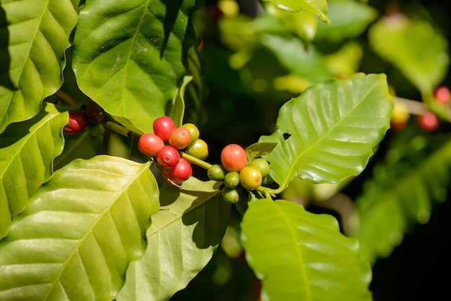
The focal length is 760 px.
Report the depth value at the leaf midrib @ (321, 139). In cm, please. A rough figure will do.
Along the camera's viewing axis, the leaf midrib @ (321, 139) is 41 centimetres out.
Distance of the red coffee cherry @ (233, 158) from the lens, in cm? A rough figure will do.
The distance from the camera to the red coffee cherry @ (233, 158) is 37 centimetres.
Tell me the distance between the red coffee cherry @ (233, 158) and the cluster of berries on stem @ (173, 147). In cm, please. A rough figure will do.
The estimated distance from the cluster of berries on stem @ (173, 147) to the red coffee cherry @ (233, 158) is 3 centimetres.
